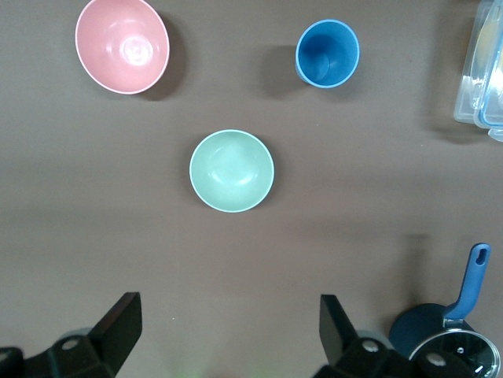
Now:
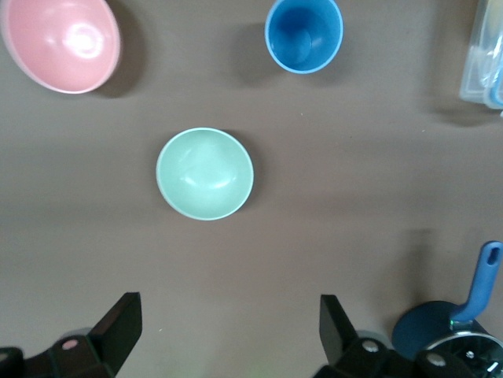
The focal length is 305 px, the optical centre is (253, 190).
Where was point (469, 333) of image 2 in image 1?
[460, 330]
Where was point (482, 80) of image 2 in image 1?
[472, 104]
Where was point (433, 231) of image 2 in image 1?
[429, 236]
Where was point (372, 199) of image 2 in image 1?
[376, 204]
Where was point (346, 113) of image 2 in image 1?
[356, 126]
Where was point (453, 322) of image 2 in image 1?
[445, 320]
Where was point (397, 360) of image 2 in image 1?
on the gripper
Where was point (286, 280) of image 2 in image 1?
[294, 276]
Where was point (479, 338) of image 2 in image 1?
[468, 335]
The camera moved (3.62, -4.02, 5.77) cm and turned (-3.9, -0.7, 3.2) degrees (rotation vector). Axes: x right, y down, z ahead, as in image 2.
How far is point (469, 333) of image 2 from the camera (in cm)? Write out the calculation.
Match in image 1: (460, 330)
Lens distortion: small
Corrected for the turn = (460, 330) rotated by (3.9, 0.7, -3.2) degrees = (467, 295)
Shift in y = 295 - 333 = -38 px
Pixels from centre = 295 - 190 = 105 px
Depth = (focal length * move down - pixels from centre * move ahead) / shift = (305 * (-4.02) - 105 * 5.77) / (-38) = (-1226.1 - 605.85) / (-38) = -1831.95 / (-38) = 48.2 cm
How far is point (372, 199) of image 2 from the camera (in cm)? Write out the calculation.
Match in image 1: (376, 204)
Lens distortion: small
Corrected for the turn = (376, 204) rotated by (3.9, 0.7, -3.2) degrees = (380, 176)
Shift in y = 176 - 199 = -23 px
Pixels from centre = 176 - 190 = -14 px
Depth = (focal length * move down - pixels from centre * move ahead) / shift = (305 * (-4.02) - (-14) * 5.77) / (-23) = (-1226.1 - (-80.78)) / (-23) = -1145.32 / (-23) = 49.8 cm
